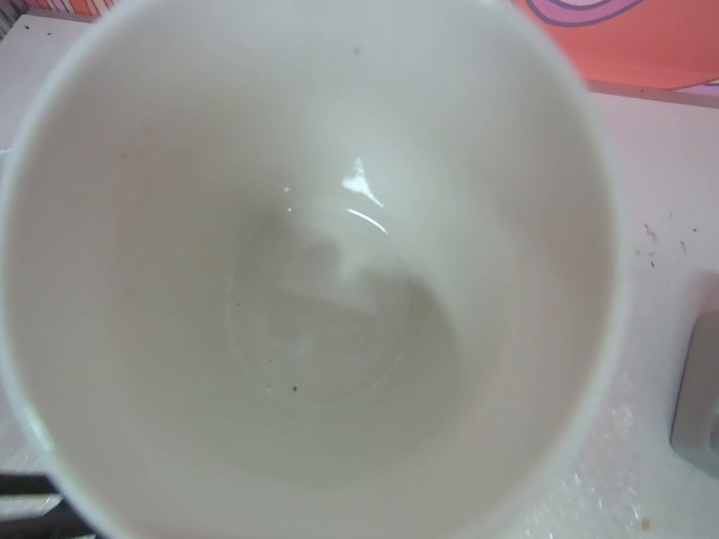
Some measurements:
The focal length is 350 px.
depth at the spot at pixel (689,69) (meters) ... 0.411
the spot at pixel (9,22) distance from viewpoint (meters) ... 0.482
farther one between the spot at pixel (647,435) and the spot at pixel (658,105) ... spot at pixel (658,105)
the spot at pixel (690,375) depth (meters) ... 0.289
